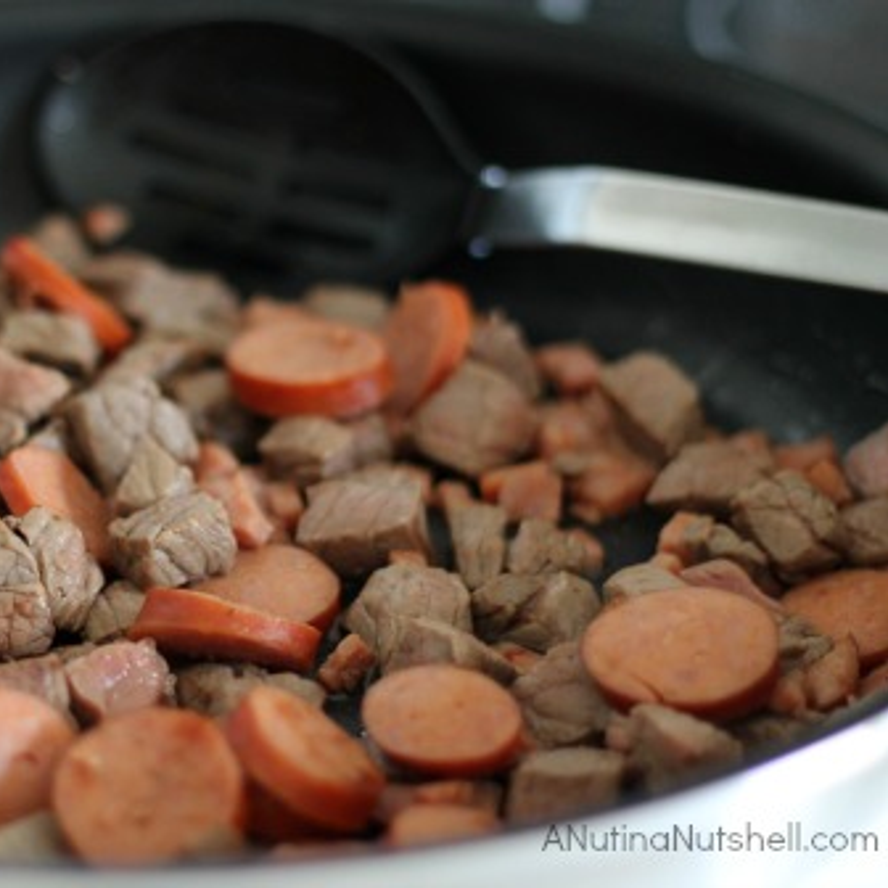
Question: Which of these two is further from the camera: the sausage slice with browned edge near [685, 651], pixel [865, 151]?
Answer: Pixel [865, 151].

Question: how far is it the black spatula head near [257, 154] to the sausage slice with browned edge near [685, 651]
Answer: It's about 17.7 cm.

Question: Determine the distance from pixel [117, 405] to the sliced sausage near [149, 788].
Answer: Approximately 10.9 cm.

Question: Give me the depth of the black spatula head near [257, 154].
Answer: That's 51.4 cm.

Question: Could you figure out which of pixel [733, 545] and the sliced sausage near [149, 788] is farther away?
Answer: The more distant is pixel [733, 545].

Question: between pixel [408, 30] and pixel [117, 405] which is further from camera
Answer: I'd go with pixel [408, 30].

